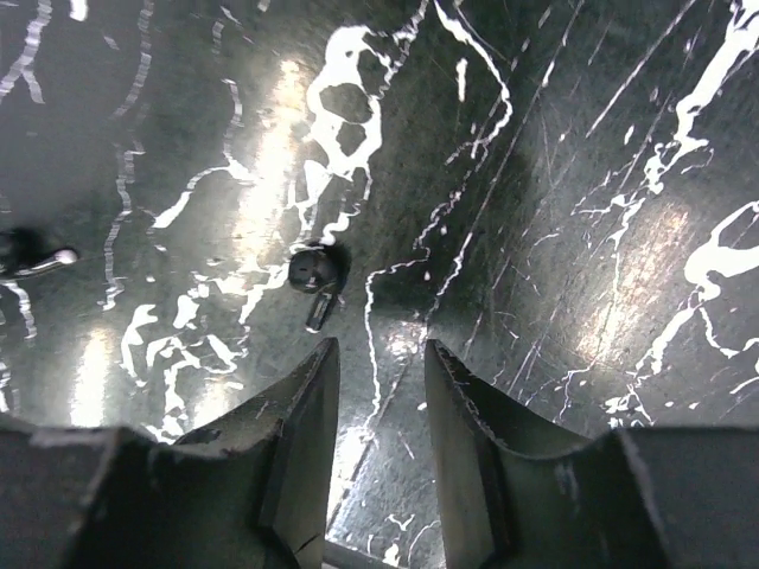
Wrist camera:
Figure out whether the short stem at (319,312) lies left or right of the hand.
Left.
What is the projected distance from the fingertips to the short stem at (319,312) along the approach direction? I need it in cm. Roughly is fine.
2 cm.
